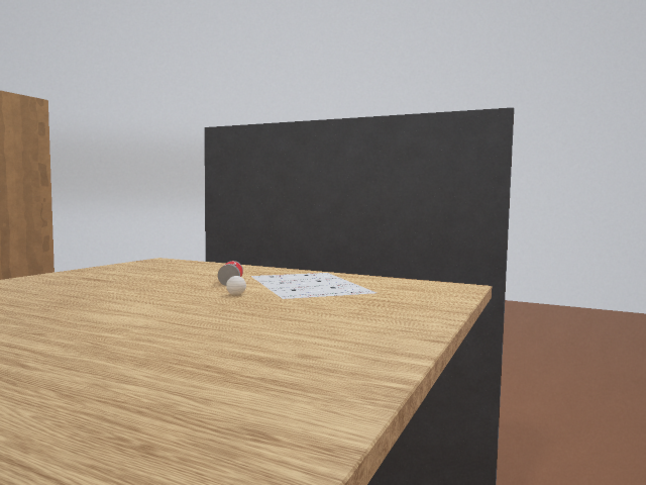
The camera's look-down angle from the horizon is 5 degrees.
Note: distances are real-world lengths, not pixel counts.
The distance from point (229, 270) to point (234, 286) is 0.127 m.
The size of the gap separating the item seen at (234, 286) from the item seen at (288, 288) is 0.063 m.
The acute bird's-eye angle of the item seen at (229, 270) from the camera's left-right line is 88 degrees.
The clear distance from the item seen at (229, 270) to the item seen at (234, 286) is 0.084 m.
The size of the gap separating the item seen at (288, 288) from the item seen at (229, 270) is 0.037 m.
